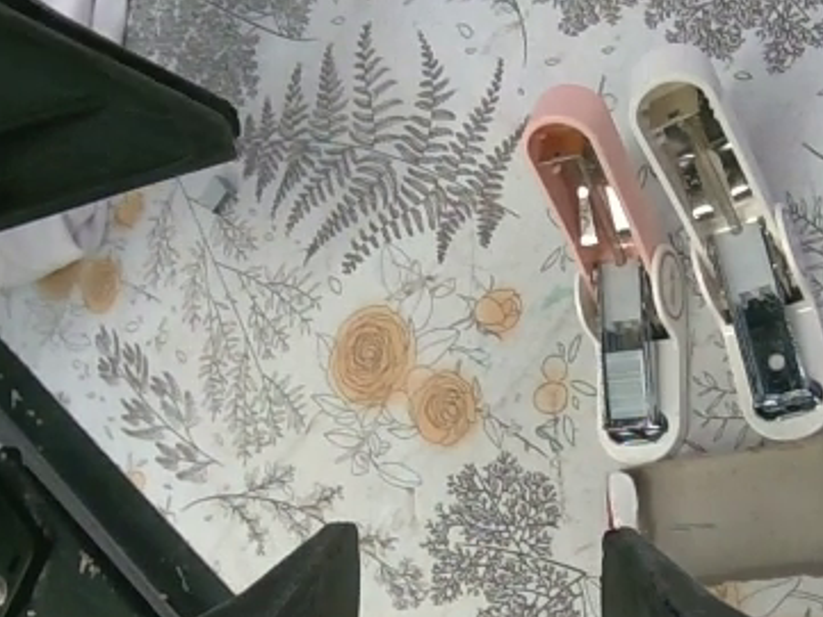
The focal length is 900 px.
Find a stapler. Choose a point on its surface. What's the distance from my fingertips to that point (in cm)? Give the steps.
Where the fingertips would meet: pixel (478, 549), depth ~ 14.9 cm
Stapler: pixel (628, 269), depth ~ 26.9 cm
Ahead = object depth - fingertip depth = 26.9 - 14.9 = 12.0 cm
Right of the fingertips ~ 4.5 cm
Down from the fingertips ~ -6.9 cm
Straight-line distance = sqrt(ahead**2 + right**2 + down**2) = sqrt(12.0**2 + 4.5**2 + (-6.9)**2) = 14.6 cm
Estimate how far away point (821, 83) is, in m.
0.27
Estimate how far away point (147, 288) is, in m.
0.42
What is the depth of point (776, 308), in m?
0.25
